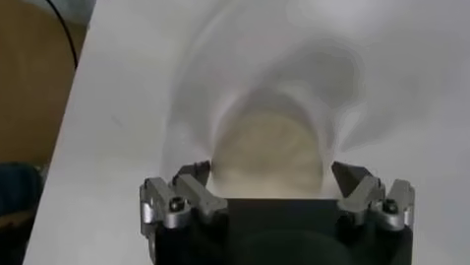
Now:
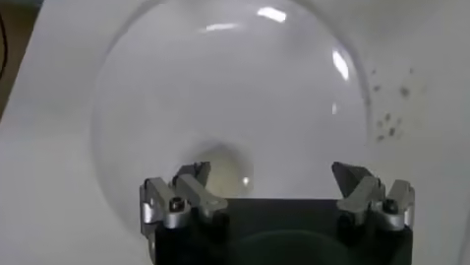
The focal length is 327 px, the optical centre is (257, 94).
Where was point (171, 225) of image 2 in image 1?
on the gripper
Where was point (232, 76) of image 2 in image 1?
[361, 85]
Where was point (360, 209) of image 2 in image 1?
on the gripper
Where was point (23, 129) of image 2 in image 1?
[77, 174]
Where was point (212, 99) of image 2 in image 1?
[333, 121]
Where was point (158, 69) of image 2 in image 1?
[252, 81]
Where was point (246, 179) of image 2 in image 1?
hidden
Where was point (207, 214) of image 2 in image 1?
on the gripper
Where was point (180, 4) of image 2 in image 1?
out of view
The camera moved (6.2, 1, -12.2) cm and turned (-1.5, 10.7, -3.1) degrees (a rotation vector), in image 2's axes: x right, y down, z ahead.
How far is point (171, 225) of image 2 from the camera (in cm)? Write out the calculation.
Match in image 1: it moves with the camera, so can't triangulate
Depth ≈ 14.0 cm
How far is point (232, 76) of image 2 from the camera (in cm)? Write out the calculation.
Match in image 1: (361, 85)
Lens distortion: small
Corrected for the turn = (361, 85) rotated by (1.5, -10.7, 3.1) degrees = (297, 81)
Shift in x = 297 - 232 = 65 px
Pixels from centre = 297 - 257 = 40 px
Depth = (focal length × move right - pixels from centre × move ahead) / shift = (327 × 6.2 - 40 × (-12.2)) / 65 = (2027.4 - (-488)) / 65 = 2515.4 / 65 = 38.7 cm
